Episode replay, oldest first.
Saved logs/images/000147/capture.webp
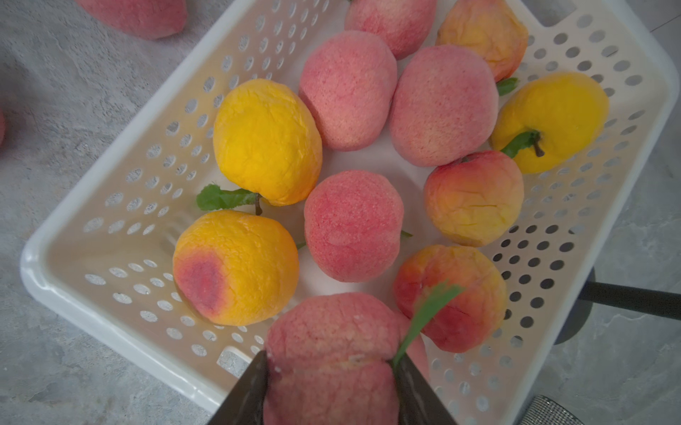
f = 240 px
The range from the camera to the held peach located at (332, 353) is 0.08 m.
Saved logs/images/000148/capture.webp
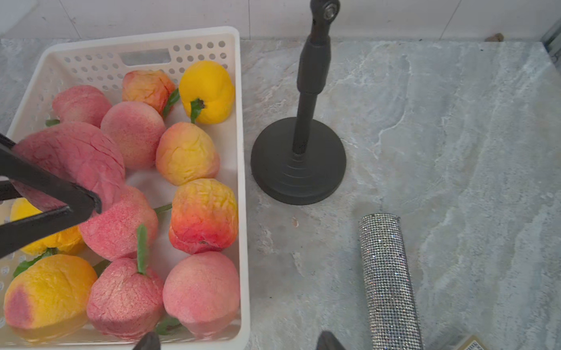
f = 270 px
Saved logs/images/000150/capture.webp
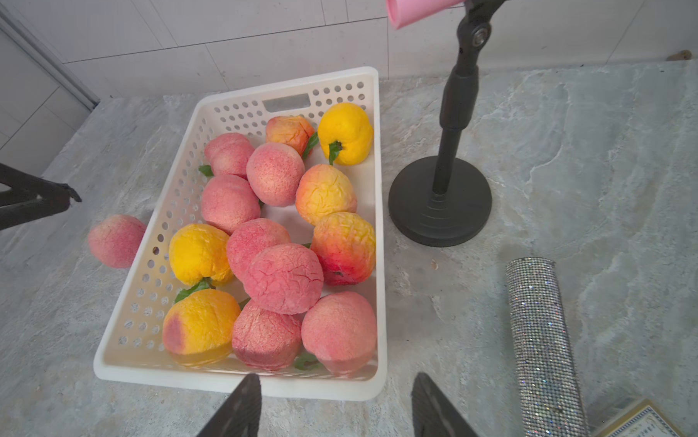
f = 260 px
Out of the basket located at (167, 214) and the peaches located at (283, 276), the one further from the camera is the basket.
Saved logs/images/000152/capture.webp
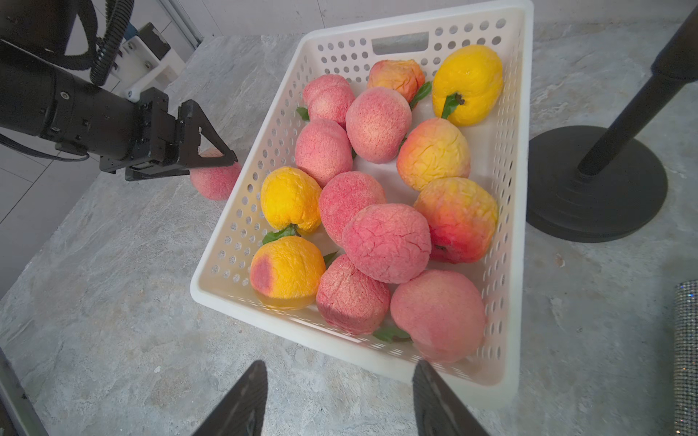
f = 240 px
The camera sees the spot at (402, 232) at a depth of 0.17 m.
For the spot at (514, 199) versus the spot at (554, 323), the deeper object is the spot at (554, 323).
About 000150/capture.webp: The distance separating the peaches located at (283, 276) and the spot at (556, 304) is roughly 0.22 m.
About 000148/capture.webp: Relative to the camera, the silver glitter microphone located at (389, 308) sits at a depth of 0.24 m.
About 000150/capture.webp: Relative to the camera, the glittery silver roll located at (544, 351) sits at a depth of 0.20 m.
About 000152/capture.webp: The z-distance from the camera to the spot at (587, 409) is 0.18 m.
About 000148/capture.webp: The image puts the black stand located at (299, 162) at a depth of 0.33 m.
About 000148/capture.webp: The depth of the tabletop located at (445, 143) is 0.37 m.
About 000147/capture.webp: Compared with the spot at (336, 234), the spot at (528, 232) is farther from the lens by 0.06 m.
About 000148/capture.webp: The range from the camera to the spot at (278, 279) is 0.28 m.
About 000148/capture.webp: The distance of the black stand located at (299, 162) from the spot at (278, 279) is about 0.13 m.
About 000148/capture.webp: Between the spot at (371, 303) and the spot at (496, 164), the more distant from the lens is the spot at (496, 164).
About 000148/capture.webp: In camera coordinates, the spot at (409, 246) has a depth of 0.30 m.
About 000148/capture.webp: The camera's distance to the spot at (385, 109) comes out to 0.39 m.
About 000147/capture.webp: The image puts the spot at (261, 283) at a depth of 0.13 m.
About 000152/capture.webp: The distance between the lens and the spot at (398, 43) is 0.31 m.
